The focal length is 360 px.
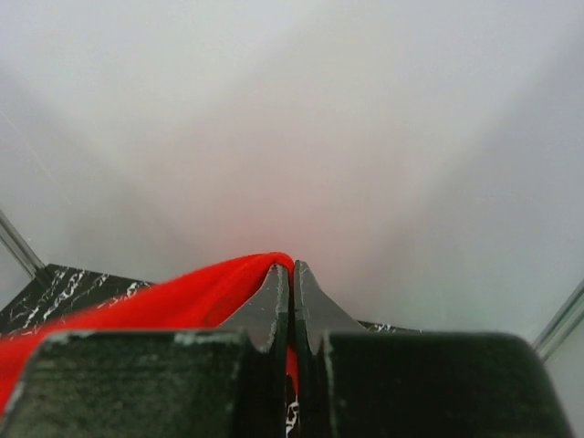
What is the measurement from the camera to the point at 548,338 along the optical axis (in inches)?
24.97

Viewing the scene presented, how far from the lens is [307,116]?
48.4 cm

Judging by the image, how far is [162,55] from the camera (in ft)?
1.558

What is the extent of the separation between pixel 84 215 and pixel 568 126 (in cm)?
84.8

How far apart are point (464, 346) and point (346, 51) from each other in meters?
0.442

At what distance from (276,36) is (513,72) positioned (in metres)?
0.271

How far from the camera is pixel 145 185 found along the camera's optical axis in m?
0.648

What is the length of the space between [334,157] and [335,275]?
0.264m

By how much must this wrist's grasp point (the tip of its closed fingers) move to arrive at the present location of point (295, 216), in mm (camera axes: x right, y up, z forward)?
(1, 30, 465)

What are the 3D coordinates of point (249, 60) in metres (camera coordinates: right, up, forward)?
(-0.059, 0.207, 0.453)

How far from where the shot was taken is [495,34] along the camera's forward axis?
1.215 feet

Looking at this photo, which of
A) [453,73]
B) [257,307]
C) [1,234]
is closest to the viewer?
[257,307]

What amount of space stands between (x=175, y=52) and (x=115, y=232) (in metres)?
0.451

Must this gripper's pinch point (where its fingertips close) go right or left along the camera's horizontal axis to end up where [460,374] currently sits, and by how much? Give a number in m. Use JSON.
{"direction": "right", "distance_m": 0.017}

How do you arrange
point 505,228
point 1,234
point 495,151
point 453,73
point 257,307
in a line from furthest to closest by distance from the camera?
point 1,234 > point 505,228 > point 495,151 > point 453,73 > point 257,307

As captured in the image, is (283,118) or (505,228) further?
(505,228)

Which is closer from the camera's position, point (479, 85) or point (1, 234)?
point (479, 85)

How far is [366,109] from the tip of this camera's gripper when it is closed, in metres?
0.362

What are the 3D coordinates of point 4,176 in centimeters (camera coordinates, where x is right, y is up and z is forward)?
(-60.1, 9.6, 72.8)

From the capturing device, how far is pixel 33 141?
64.1 cm

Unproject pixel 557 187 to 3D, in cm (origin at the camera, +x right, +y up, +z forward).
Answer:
(34.6, 4.7, 46.6)

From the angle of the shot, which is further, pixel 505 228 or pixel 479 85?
pixel 505 228

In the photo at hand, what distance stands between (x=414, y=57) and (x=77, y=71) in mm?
475

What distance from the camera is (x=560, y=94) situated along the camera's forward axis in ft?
1.290

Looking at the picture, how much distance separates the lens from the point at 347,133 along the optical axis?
0.487 meters

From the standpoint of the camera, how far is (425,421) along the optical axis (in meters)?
0.029

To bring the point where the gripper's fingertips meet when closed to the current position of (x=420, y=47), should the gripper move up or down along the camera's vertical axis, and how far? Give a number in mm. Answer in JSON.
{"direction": "up", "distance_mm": 215}
